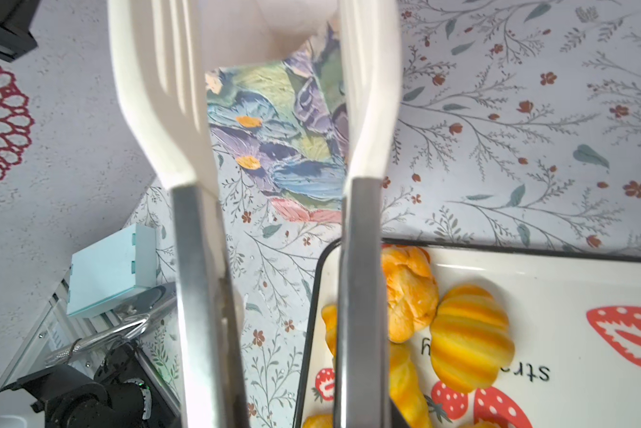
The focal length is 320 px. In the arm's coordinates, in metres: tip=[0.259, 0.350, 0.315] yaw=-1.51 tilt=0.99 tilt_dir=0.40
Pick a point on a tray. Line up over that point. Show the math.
Tray: at (634, 426)
Spot straight below the gripper: (288, 390)
Offset right in the image ≈ 0.161 m
Offset up in the image ≈ -0.036 m
Image right, in the arm's axes = (cos(yaw), sin(yaw)) = (cos(-1.51), sin(-1.51)) = (0.061, -0.998)
Image up, in the arm's axes = (-sin(yaw), cos(yaw)) = (0.998, 0.061)
Move = offset right × image right + offset up × image up = 0.161 × (0.061, -0.998) + (-0.036) × (0.998, 0.061) = (-0.026, -0.163) m
New position = tip + move = (0.259, 0.350) + (-0.026, -0.163) = (0.233, 0.187) m
Distance to move = √((-0.026)² + (-0.163)²) = 0.165 m
Lined up already (within 0.02 m)? 0.165 ≥ 0.02, so no
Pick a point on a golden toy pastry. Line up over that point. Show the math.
Golden toy pastry: at (472, 341)
Spot straight below the gripper: (288, 390)
Offset right in the image ≈ 0.058 m
Offset up in the image ≈ 0.025 m
Image right, in the arm's axes = (cos(yaw), sin(yaw)) = (cos(-1.51), sin(-1.51)) = (0.061, -0.998)
Image up, in the arm's axes = (-sin(yaw), cos(yaw)) = (0.998, 0.061)
Move = offset right × image right + offset up × image up = 0.058 × (0.061, -0.998) + 0.025 × (0.998, 0.061) = (0.028, -0.056) m
New position = tip + move = (0.259, 0.350) + (0.028, -0.056) = (0.287, 0.294) m
Distance to move = √(0.028² + (-0.056)²) = 0.063 m
Lined up already (within 0.02 m)? 0.063 ≥ 0.02, so no
